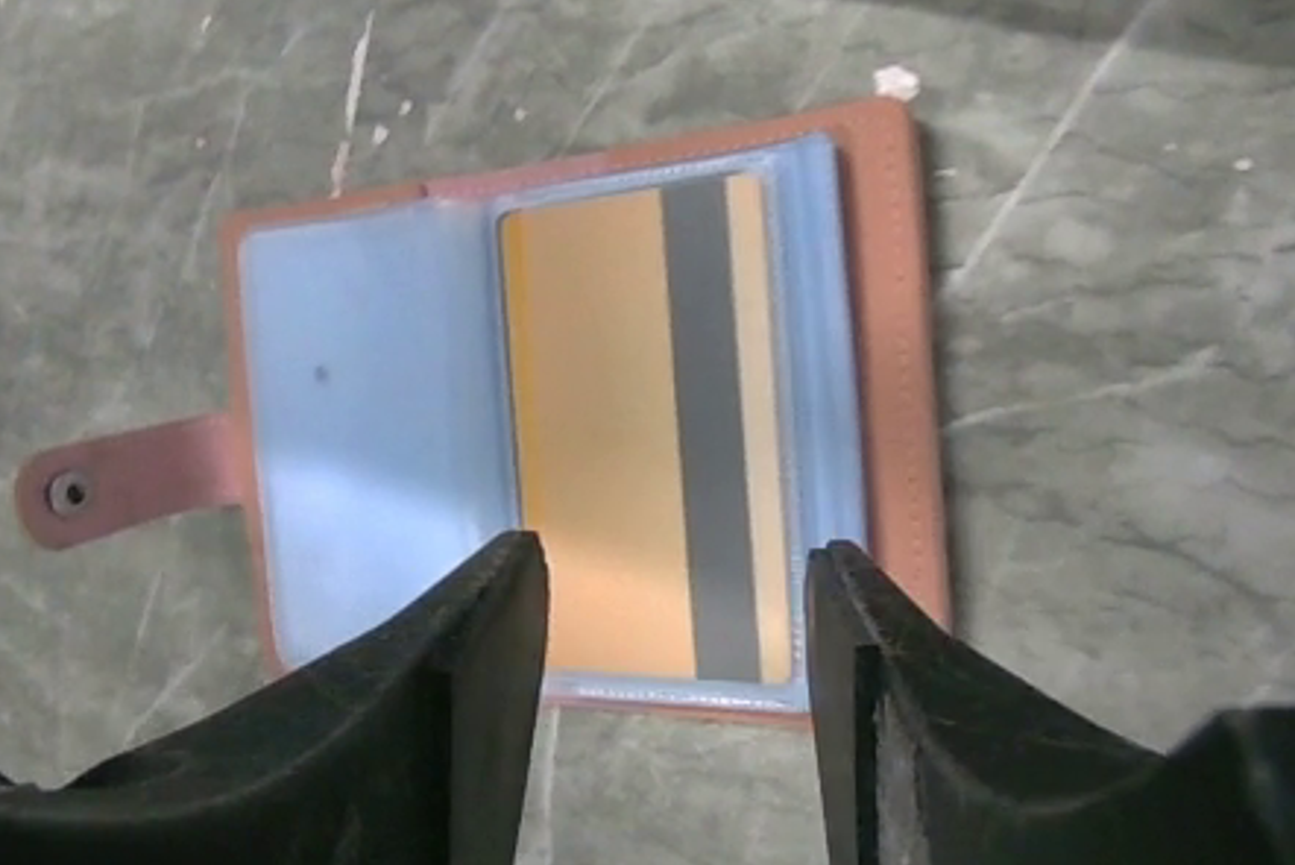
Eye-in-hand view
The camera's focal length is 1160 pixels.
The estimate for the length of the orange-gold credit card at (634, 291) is 8.6 centimetres.
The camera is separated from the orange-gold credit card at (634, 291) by 20.3 centimetres.
